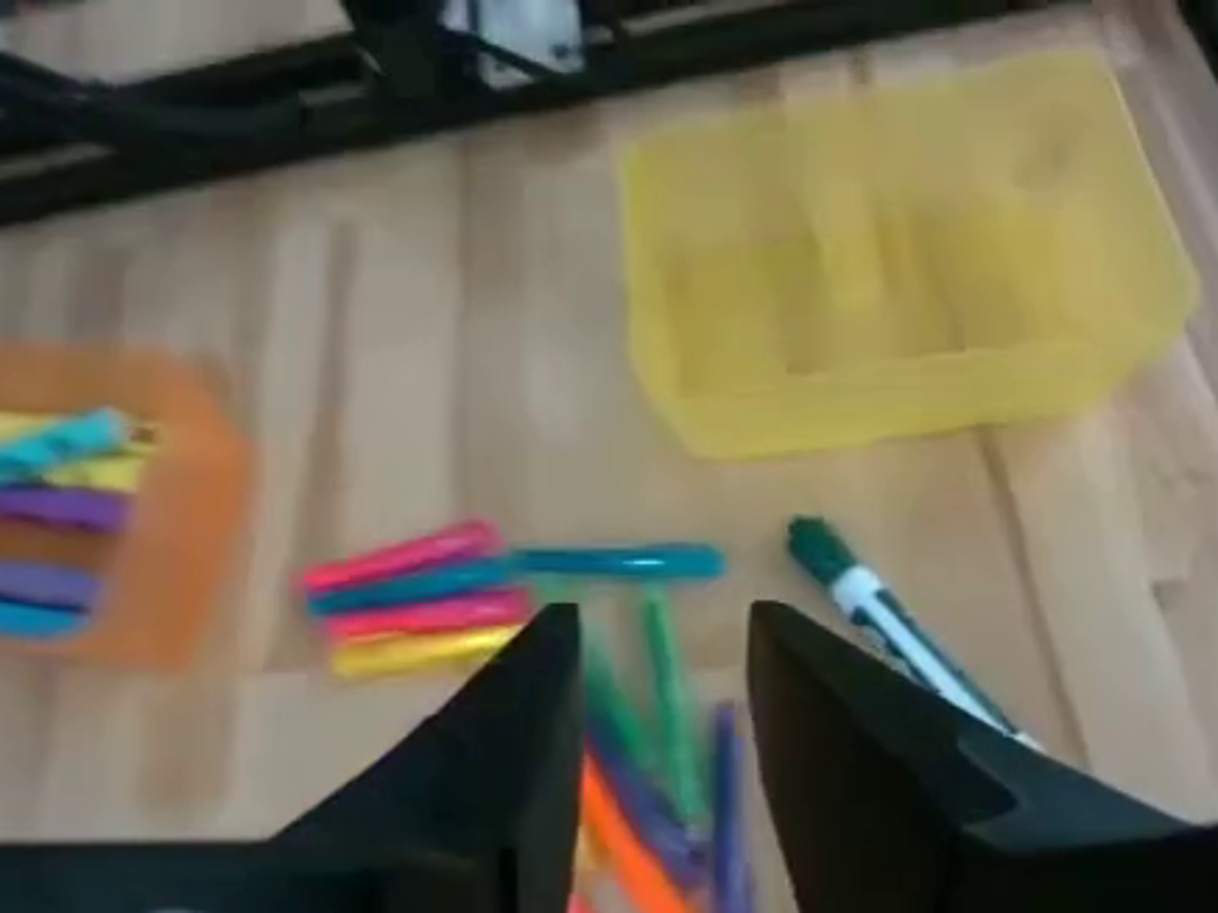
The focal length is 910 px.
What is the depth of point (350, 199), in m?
0.475
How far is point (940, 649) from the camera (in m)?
0.323
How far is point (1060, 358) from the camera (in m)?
0.306
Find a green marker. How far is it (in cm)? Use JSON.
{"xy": [660, 629], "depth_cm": 34.3}
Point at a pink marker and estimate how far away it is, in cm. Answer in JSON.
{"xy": [467, 540], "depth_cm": 37.1}
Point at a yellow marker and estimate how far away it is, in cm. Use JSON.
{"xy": [107, 473], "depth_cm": 40.6}
